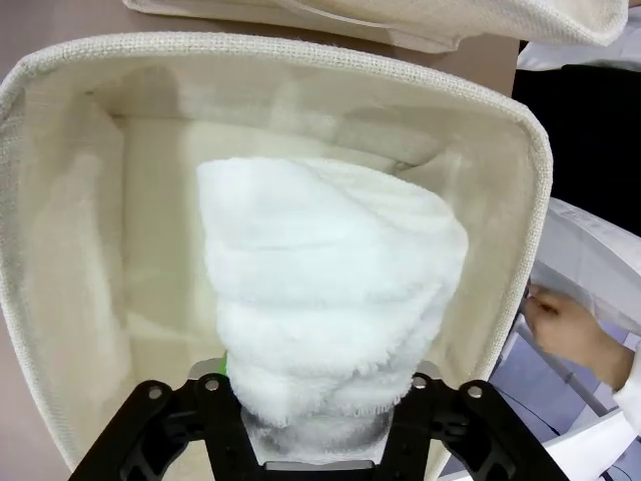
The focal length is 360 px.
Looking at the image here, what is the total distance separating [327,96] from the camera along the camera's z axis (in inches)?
5.46

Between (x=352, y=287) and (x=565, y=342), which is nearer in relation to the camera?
(x=352, y=287)

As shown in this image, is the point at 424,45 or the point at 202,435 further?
the point at 424,45

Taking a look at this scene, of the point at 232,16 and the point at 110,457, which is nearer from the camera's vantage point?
the point at 110,457

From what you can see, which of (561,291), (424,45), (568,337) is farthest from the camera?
(561,291)

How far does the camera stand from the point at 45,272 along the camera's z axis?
12.3cm

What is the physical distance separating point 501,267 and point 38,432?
0.442 meters

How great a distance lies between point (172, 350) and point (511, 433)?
0.238 m

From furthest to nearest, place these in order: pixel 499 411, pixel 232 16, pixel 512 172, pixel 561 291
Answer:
pixel 561 291 > pixel 232 16 > pixel 512 172 > pixel 499 411

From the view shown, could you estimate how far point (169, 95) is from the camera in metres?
0.147

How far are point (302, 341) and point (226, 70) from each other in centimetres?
8.7

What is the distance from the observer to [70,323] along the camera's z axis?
0.146m

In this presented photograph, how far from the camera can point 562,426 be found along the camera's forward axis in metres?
1.794

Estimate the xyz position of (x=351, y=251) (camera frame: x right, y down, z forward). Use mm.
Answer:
(7, 1, 83)

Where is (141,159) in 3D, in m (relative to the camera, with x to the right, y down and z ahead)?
(-0.109, -0.053, 0.197)

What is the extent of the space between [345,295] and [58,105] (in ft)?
0.455

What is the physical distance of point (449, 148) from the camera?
20.3cm

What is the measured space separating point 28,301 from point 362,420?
0.132 metres

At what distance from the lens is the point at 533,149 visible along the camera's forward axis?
0.434ft

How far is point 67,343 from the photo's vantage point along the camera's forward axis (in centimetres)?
14.1

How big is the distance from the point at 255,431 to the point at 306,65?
0.108 meters

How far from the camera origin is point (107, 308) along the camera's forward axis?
0.194 meters

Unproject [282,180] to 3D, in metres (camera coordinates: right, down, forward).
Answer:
(-0.009, -0.016, 0.084)
